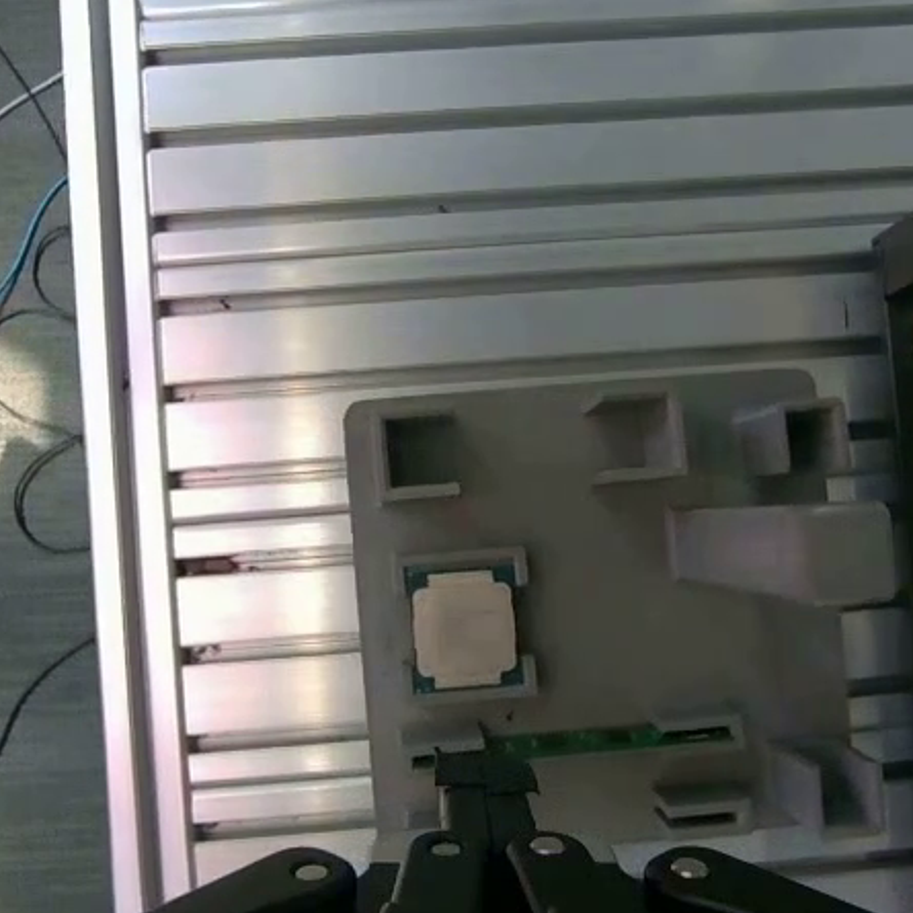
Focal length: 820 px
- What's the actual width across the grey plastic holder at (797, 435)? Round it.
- Approx. 0.04 m.
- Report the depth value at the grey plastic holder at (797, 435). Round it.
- Approx. 0.35 m.
